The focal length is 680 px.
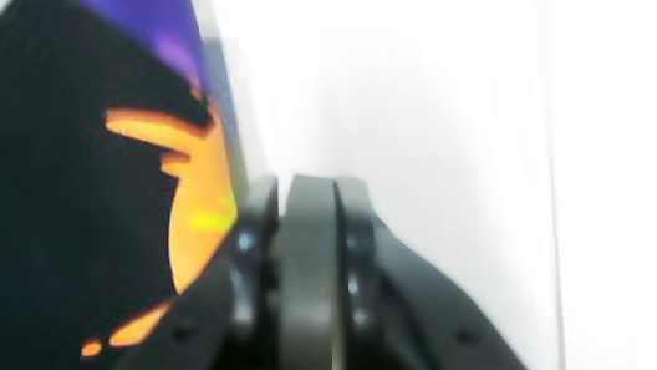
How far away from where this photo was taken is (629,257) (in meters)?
0.189

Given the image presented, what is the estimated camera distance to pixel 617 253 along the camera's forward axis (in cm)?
19.0

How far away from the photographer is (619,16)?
7.73 inches

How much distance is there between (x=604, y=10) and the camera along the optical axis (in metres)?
0.198

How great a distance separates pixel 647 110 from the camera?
0.192 m

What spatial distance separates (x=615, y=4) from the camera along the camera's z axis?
0.647ft

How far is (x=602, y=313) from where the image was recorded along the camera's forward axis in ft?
0.620

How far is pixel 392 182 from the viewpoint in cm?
21.4

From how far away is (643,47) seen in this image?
0.194m
